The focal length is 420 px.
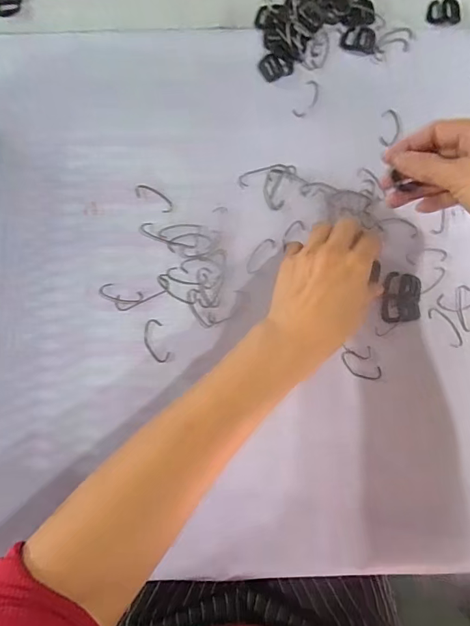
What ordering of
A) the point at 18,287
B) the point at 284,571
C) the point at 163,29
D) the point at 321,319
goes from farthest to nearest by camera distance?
the point at 163,29
the point at 18,287
the point at 284,571
the point at 321,319

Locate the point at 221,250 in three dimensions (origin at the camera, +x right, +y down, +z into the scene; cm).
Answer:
(-1.2, -5.6, 37.6)

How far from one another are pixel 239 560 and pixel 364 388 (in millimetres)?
171

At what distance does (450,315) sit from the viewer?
1.218 ft

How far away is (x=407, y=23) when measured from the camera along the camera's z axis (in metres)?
0.41

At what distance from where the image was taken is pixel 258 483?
1.134 ft

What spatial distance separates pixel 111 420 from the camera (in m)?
0.36

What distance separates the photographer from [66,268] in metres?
0.37

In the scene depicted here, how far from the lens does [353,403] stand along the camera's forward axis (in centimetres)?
36.0

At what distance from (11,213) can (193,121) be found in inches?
7.26

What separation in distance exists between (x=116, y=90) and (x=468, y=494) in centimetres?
47.0

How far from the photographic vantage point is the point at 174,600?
393 millimetres

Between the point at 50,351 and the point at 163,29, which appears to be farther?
the point at 163,29

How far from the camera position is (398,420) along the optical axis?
36.1cm

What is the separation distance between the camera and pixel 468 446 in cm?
35.4

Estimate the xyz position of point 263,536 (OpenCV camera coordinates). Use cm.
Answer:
(2.3, 17.9, 33.8)

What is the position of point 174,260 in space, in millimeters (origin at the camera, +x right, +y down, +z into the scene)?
(-54, -46, 374)

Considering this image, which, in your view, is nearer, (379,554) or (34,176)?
(379,554)

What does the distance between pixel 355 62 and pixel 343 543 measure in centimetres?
42.8

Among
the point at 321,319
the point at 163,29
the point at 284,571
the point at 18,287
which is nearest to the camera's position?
the point at 321,319

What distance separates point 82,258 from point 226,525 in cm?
25.5

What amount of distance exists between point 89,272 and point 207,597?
323 mm

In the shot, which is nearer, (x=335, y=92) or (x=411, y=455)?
(x=411, y=455)
